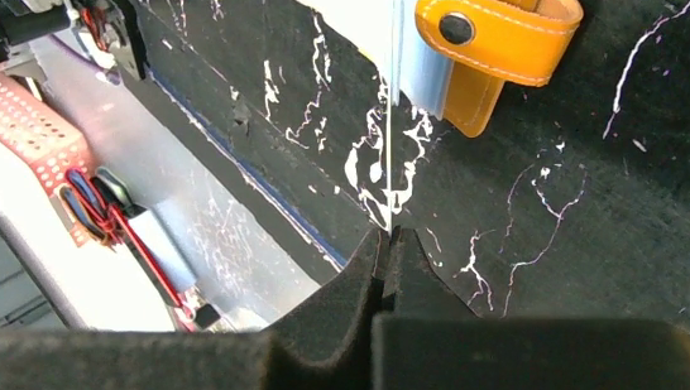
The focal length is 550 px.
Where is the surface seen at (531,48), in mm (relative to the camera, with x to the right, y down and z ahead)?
(47, -37, 132)

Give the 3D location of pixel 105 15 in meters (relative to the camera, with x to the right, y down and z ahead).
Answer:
(-0.177, -0.135, 0.430)

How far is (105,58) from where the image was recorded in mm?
517

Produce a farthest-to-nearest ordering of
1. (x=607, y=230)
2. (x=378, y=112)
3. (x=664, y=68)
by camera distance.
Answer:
1. (x=378, y=112)
2. (x=607, y=230)
3. (x=664, y=68)

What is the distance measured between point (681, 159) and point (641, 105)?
18 mm

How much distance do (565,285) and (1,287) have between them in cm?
261.8

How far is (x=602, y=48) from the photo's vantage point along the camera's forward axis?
135mm

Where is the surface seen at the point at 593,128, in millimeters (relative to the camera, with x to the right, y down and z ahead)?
(72, -19, 150)

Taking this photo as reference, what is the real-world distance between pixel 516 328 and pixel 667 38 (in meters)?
0.12

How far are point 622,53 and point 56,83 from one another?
2.527 ft

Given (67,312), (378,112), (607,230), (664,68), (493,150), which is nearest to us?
(664,68)

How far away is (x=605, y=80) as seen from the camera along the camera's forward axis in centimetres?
13.9

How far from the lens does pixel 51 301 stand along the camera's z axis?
2.34 m

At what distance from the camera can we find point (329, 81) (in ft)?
0.81

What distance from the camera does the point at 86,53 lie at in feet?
1.82

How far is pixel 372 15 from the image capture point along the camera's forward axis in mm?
181

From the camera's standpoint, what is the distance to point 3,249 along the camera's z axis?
2466mm

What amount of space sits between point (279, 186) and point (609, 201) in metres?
0.23

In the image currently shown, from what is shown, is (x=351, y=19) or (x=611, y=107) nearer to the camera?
(x=611, y=107)

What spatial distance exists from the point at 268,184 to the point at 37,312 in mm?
2296

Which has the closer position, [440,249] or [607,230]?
[607,230]

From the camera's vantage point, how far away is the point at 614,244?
0.17 meters

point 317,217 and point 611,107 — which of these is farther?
point 317,217
